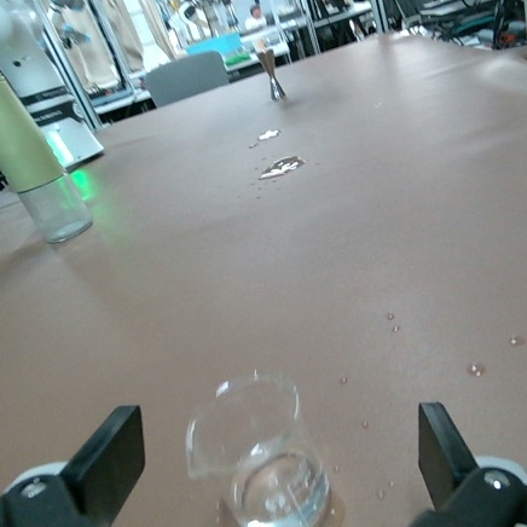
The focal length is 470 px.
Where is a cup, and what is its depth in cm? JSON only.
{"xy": [250, 442], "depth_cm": 25.8}
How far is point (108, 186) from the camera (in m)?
0.90
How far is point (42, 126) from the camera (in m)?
1.12
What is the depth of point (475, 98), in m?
0.70
